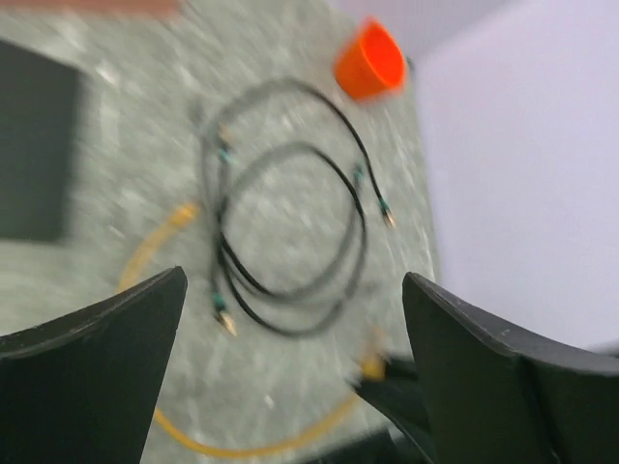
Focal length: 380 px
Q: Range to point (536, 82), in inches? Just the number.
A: 26.4
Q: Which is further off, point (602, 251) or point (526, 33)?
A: point (526, 33)
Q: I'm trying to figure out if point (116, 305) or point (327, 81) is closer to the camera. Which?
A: point (116, 305)
